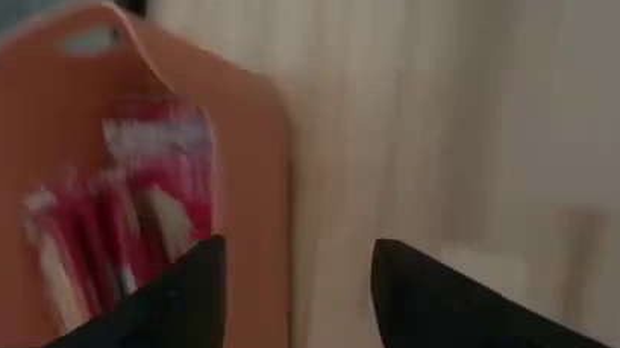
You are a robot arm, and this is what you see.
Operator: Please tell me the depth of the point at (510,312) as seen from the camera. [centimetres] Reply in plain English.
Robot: The camera is separated from the point at (510,312) by 7.3 centimetres.
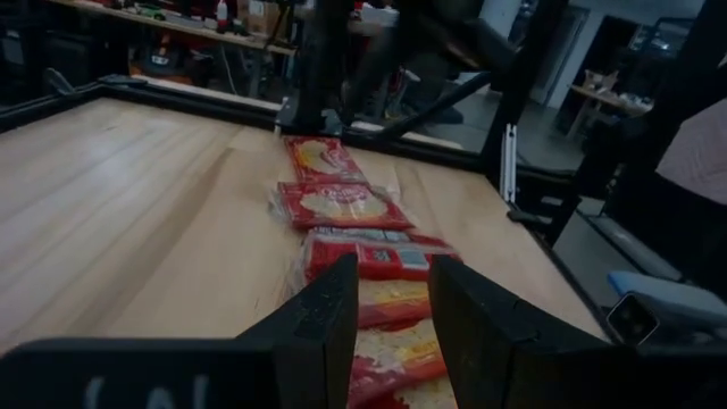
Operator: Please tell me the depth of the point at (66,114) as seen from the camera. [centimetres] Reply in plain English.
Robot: The camera is separated from the point at (66,114) by 54.7 centimetres.
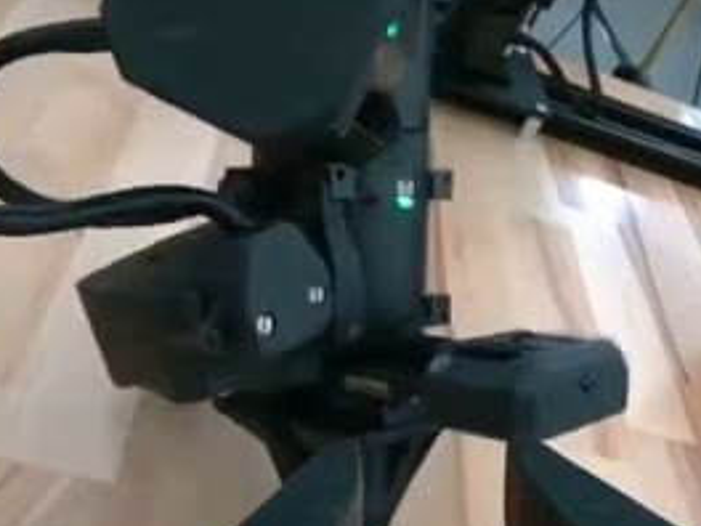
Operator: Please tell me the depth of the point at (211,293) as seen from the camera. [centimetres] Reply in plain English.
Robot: The camera is separated from the point at (211,293) by 20.0 centimetres.
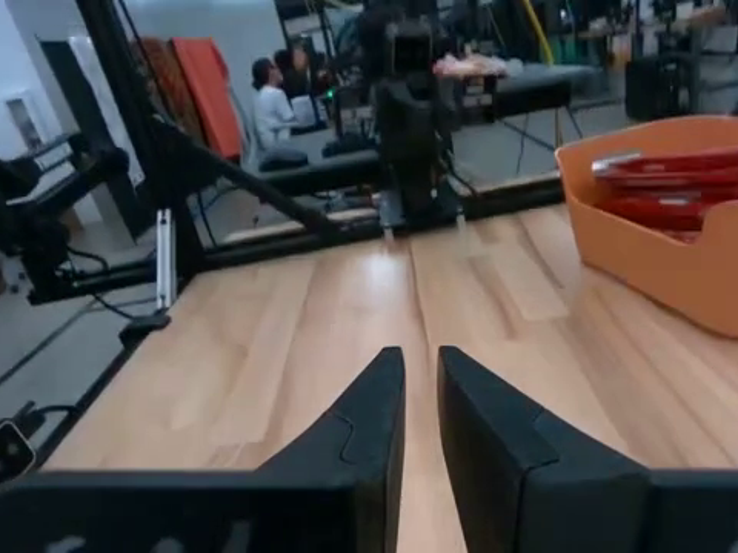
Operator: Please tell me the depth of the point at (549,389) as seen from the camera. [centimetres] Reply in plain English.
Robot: The camera is separated from the point at (549,389) by 37.2 centimetres.
